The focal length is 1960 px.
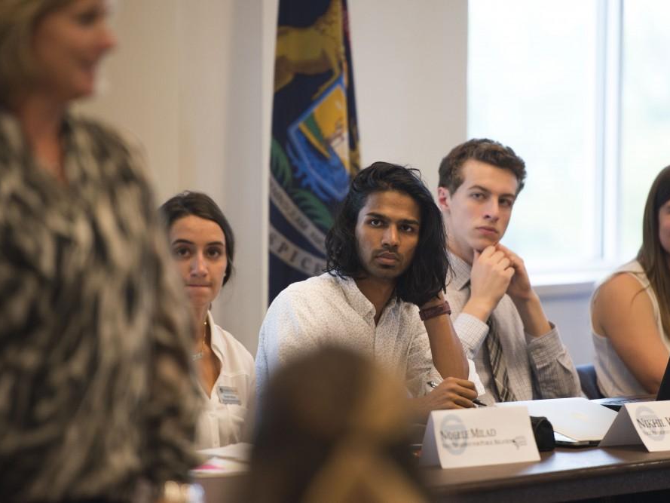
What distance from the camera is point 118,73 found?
6946 millimetres

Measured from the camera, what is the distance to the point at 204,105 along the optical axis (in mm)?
8477

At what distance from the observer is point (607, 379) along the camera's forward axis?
6.30 m

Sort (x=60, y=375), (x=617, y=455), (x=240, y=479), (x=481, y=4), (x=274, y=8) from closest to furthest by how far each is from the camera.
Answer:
(x=240, y=479) → (x=60, y=375) → (x=617, y=455) → (x=274, y=8) → (x=481, y=4)

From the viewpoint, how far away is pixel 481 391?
18.2 ft

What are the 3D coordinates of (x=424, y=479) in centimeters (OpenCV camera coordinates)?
(6, 15, 133)

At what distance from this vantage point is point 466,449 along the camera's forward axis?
3.85 metres

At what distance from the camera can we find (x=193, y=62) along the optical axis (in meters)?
8.41

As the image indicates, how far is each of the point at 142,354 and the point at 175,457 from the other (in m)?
0.14

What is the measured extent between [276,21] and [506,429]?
180 inches

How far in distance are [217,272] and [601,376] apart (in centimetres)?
196

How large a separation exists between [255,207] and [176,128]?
1130 mm

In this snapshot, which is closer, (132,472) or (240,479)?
(240,479)

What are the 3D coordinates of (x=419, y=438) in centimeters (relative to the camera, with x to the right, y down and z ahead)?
(18, 39, 406)

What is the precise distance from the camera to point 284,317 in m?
5.11

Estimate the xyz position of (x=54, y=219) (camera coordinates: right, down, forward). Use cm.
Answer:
(-27, -3, 189)

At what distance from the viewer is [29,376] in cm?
184

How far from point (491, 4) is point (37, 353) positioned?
9265 mm

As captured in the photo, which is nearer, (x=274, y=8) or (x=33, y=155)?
(x=33, y=155)

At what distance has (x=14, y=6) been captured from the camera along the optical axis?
6.17 feet

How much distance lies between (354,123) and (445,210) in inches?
62.9

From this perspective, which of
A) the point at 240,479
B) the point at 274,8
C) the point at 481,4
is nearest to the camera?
the point at 240,479

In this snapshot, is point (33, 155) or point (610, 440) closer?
point (33, 155)
